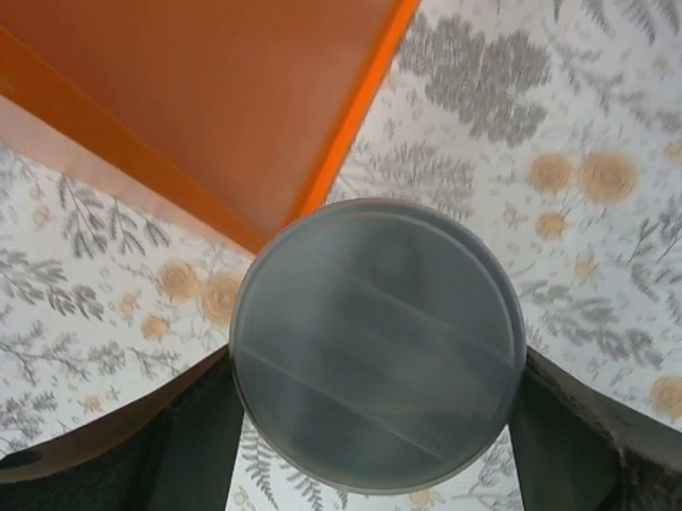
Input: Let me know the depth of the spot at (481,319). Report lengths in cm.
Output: Approx. 12.1 cm
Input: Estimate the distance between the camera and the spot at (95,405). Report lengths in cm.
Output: Approx. 41.3 cm
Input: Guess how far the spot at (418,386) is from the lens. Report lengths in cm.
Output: Approx. 11.9 cm
